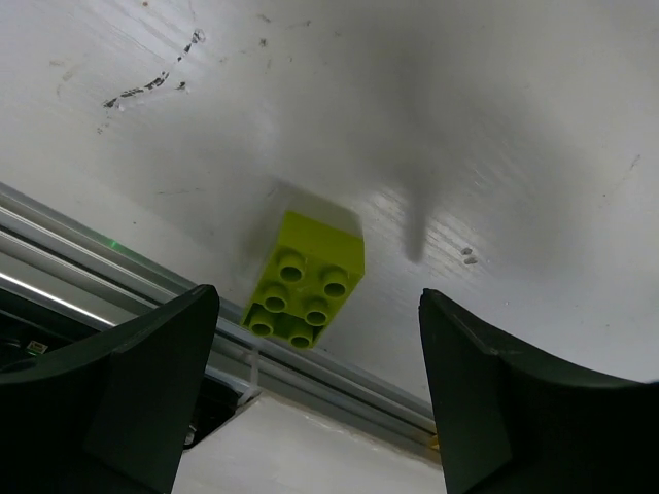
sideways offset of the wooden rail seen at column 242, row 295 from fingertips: No wooden rail visible
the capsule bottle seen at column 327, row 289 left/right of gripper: Capsule bottle not found
